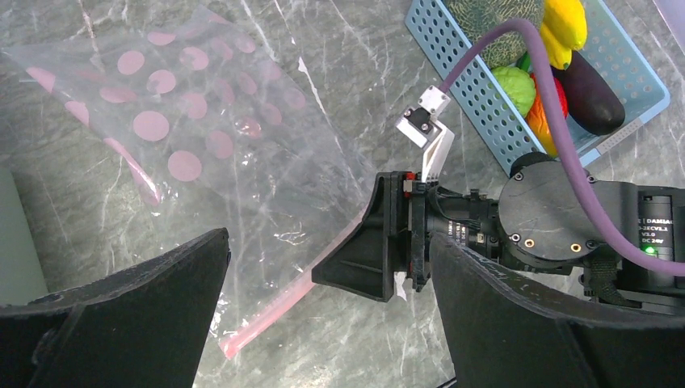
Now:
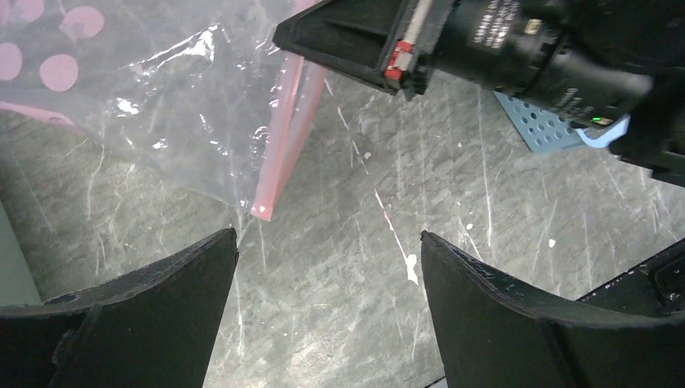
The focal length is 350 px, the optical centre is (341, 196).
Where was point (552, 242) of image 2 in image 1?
hidden
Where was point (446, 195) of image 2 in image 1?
hidden
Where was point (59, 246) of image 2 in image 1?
[72, 255]
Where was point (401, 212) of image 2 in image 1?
hidden
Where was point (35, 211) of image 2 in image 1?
[54, 222]
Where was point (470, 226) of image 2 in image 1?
hidden
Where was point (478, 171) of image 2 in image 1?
hidden
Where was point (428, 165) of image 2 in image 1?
hidden
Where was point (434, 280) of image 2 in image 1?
on the gripper
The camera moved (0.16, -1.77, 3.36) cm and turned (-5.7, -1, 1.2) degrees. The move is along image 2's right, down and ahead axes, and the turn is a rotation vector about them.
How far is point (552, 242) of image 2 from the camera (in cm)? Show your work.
In image 1: hidden, so can't triangulate
Depth by eye ≈ 41.2 cm
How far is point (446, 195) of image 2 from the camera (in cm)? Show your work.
In image 1: hidden, so can't triangulate
Depth by eye ≈ 39.8 cm
